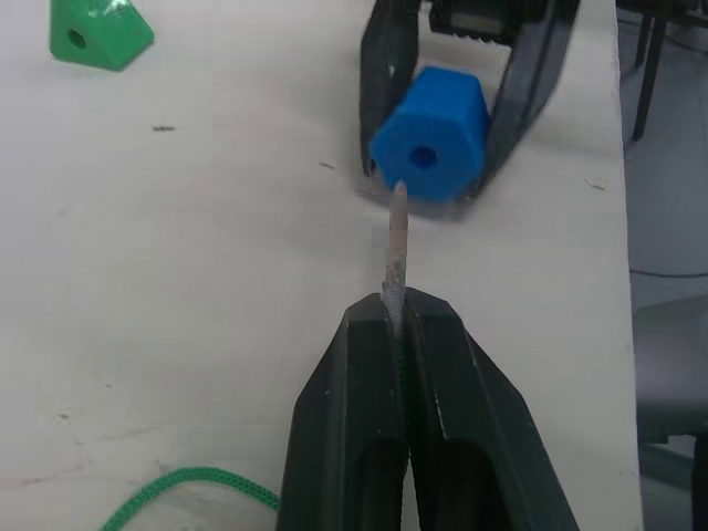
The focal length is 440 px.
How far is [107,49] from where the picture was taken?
190mm

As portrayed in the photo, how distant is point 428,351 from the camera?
0.07 metres

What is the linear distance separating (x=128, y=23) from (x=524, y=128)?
18.2 cm

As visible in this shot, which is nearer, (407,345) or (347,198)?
(407,345)

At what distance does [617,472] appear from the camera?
3.94 inches

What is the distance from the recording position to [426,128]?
12.5 cm

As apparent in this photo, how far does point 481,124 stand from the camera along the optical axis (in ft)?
0.43

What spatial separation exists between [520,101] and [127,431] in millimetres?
136

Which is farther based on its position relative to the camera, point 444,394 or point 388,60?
point 388,60

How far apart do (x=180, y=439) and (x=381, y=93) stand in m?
0.11

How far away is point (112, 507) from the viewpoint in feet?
0.30

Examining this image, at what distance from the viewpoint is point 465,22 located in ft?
0.50

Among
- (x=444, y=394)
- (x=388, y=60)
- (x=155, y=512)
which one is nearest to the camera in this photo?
(x=444, y=394)

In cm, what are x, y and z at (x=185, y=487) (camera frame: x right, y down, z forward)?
(-3.8, 4.9, 9.5)

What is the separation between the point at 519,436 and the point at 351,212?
3.75 inches

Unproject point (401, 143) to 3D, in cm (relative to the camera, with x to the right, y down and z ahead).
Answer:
(1.4, -3.6, 13.0)

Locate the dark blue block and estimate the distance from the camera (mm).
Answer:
(429, 131), 125 mm

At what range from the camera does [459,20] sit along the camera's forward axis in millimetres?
153
